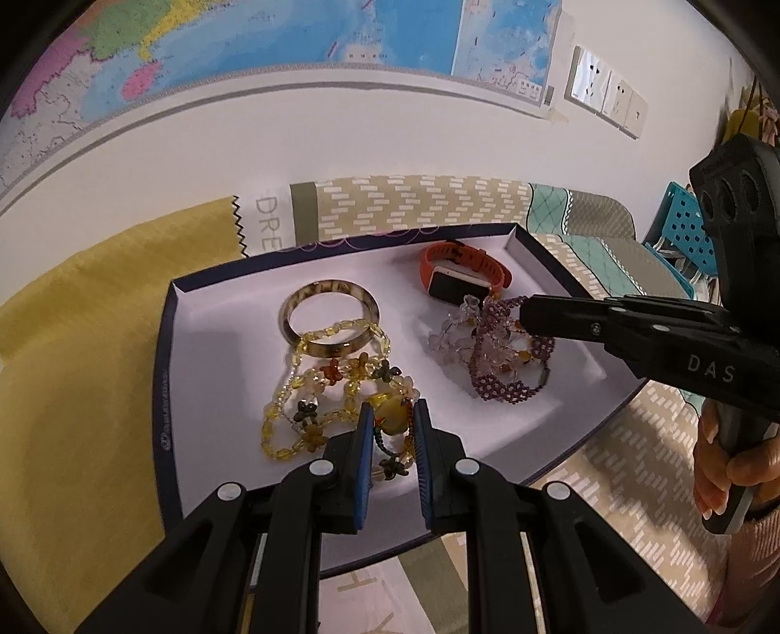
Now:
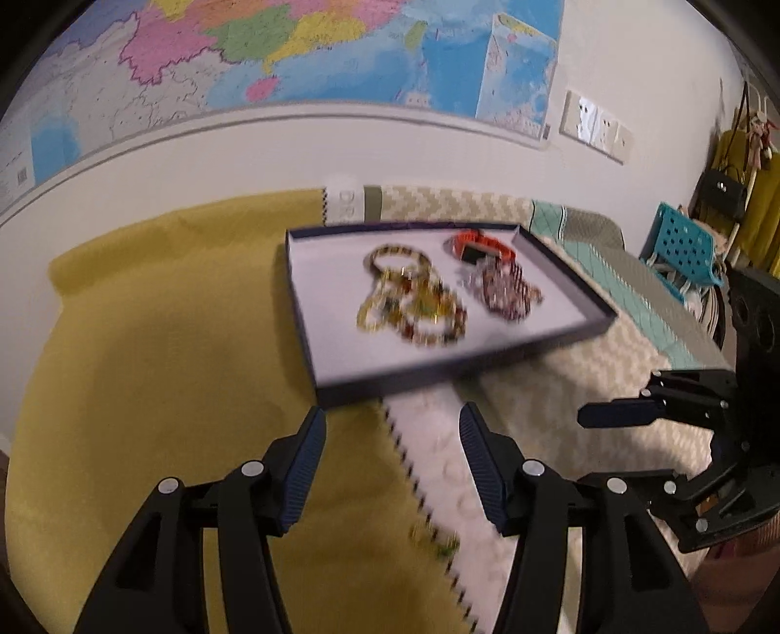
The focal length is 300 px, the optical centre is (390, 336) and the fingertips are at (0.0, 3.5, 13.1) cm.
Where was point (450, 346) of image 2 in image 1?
[394, 482]
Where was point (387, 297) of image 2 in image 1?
[300, 397]
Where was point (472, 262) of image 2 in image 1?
[444, 300]
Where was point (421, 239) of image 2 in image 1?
[370, 263]
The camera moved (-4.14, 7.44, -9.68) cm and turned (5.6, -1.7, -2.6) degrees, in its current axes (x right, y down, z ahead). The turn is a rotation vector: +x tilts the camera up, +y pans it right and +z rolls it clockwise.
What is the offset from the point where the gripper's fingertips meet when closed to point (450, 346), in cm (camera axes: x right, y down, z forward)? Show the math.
Match in image 1: (394, 482)
Lens distortion: small
With the camera's turn undone = (394, 482) rotated by (-5.6, 1.7, 2.6) degrees = (396, 521)
Shift in y = 521 − 346 = 175 px
Pixels from centre = 521 − 336 = 185 px
Depth = (focal length × move down − pixels from centre × move ahead) ÷ shift = (300 × 7.44 − 185 × (-9.68)) ÷ 175 = (2232 − (-1790.8)) ÷ 175 = 4022.8 ÷ 175 = 23.0 cm
Right of the camera = (x − centre x) × depth ÷ focal length = (450 − 390) × 23.0 ÷ 300 = 4.6 cm
Down from the camera = (y − centre y) × depth ÷ focal length = (346 − 336) × 23.0 ÷ 300 = 0.8 cm
Offset = (right, down, depth) − fingertips = (4.6, 0.8, 23.0) − (0.0, 3.5, 13.1) = (4.6, -2.7, 9.9) cm
Is that point where the fingertips would close? no
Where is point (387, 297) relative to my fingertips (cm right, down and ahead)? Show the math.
Match in image 1: (300, 397)
Lens distortion: small
With the camera's turn undone = (300, 397) rotated by (-5.6, 1.7, 2.6) degrees = (304, 424)
Shift in y = 424 − 297 = 127 px
Pixels from centre = 424 − 336 = 88 px
Depth = (focal length × move down − pixels from centre × move ahead) ÷ shift = (300 × 7.44 − 88 × (-9.68)) ÷ 127 = (2232 − (-851.84)) ÷ 127 = 3083.84 ÷ 127 = 24.3 cm
Right of the camera = (x − centre x) × depth ÷ focal length = (387 − 390) × 24.3 ÷ 300 = -0.2 cm
Down from the camera = (y − centre y) × depth ÷ focal length = (297 − 336) × 24.3 ÷ 300 = -3.2 cm
Offset = (right, down, depth) − fingertips = (-0.2, -3.2, 24.3) − (0.0, 3.5, 13.1) = (-0.2, -6.7, 11.2) cm
Is that point where the fingertips would close? no
